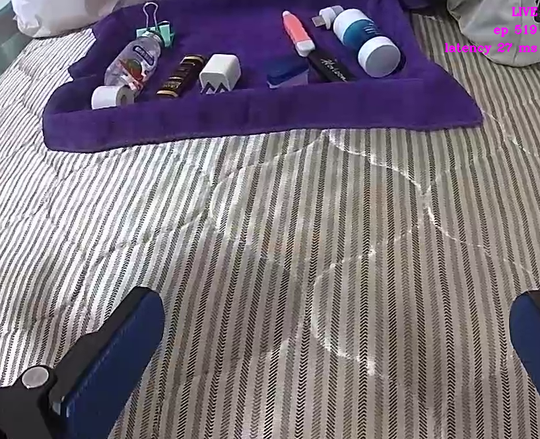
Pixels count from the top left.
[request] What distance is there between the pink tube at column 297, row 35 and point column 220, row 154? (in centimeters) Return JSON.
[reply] {"estimate_cm": 15.6}
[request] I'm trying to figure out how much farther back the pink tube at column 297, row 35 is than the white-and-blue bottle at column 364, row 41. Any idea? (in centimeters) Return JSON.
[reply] {"estimate_cm": 4.9}
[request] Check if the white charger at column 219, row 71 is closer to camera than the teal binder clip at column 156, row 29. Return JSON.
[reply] {"estimate": true}
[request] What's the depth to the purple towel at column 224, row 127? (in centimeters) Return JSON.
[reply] {"estimate_cm": 31.0}
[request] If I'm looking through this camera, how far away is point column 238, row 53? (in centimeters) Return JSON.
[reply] {"estimate_cm": 38.2}
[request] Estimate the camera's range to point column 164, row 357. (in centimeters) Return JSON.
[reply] {"estimate_cm": 22.4}
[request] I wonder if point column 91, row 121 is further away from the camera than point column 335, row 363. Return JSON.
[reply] {"estimate": true}
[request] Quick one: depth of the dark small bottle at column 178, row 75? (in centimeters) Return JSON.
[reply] {"estimate_cm": 35.7}
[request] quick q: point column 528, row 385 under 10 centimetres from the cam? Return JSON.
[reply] {"estimate": false}
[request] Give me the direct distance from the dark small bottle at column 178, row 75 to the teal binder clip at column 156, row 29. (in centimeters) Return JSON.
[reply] {"estimate_cm": 9.0}
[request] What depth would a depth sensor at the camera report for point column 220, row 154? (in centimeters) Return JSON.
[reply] {"estimate_cm": 30.8}
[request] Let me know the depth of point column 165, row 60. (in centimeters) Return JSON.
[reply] {"estimate_cm": 39.1}
